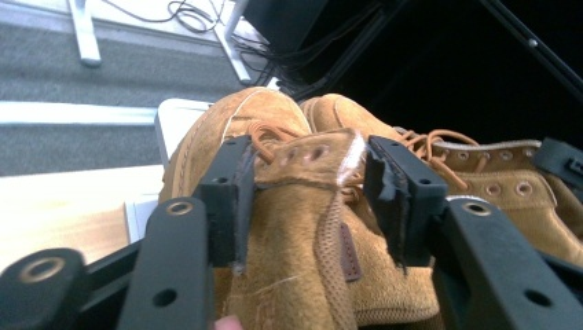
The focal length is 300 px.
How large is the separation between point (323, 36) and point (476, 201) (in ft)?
5.43

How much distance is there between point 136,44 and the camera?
1.42 metres

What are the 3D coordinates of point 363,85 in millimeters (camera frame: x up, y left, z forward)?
(405, -370, 1526)

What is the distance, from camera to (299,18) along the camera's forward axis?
5.354 feet

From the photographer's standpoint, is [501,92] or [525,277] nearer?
[525,277]

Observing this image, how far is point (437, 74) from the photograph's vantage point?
49.83 inches

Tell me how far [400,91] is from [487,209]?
1.45m

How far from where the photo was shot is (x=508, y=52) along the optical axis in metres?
1.06

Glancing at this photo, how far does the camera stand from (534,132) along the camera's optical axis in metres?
1.08

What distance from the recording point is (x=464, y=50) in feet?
3.83

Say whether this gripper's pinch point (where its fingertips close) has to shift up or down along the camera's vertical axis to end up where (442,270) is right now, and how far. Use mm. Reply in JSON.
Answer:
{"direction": "down", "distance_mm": 24}

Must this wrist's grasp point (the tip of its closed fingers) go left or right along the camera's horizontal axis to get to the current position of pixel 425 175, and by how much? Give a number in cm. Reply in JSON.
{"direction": "right", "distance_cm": 2.8}

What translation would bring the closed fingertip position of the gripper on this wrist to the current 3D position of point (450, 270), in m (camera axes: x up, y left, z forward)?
(-0.024, -0.029, -0.040)

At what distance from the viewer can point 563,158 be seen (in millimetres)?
220

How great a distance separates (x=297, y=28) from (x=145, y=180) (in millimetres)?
1515

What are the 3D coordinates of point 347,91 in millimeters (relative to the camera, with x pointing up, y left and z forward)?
(384, -291, 1557)

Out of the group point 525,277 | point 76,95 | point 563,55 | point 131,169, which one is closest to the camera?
point 525,277

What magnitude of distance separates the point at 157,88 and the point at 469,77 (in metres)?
1.32

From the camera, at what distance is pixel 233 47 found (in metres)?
1.80

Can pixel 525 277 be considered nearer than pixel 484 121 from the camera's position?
Yes

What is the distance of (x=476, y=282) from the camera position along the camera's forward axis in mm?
57

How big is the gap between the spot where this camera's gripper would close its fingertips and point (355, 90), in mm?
1524

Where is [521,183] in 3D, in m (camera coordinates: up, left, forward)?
(-0.013, -0.165, 0.211)

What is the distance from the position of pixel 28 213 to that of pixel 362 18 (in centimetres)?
142.0

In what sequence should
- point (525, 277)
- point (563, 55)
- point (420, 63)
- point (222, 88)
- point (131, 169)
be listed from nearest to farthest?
1. point (525, 277)
2. point (131, 169)
3. point (563, 55)
4. point (420, 63)
5. point (222, 88)

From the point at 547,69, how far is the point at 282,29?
4.188 ft

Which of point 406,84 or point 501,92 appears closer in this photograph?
point 501,92
